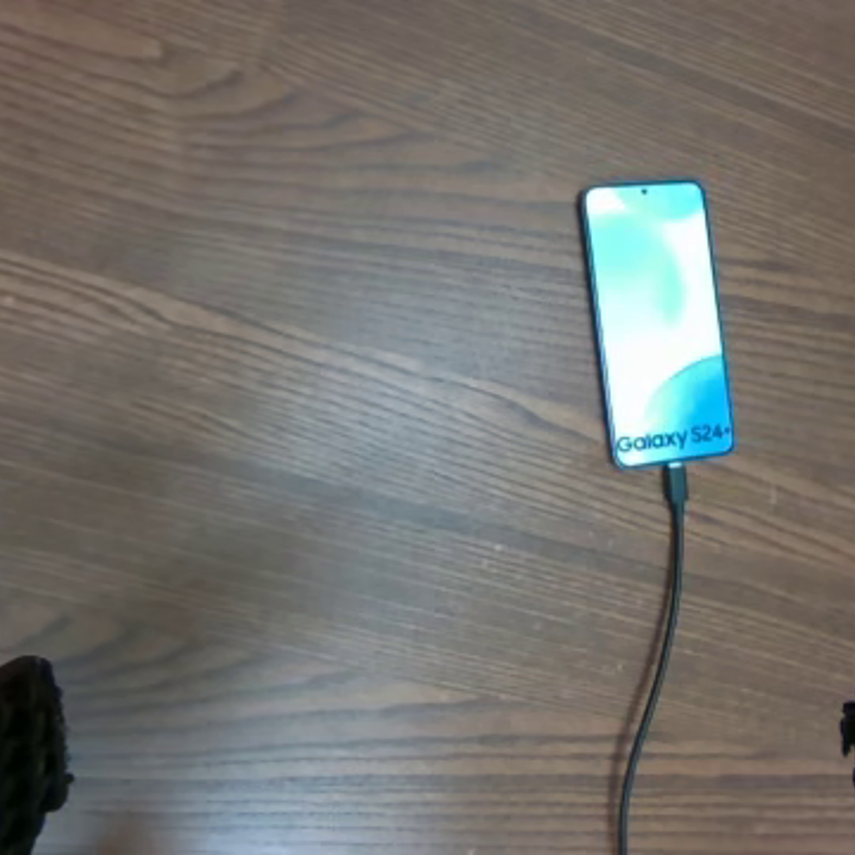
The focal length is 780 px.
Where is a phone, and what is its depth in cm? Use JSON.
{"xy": [642, 214], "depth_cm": 42.9}
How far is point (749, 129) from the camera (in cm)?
45.5
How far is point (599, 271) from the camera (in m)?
0.42
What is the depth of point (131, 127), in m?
0.38
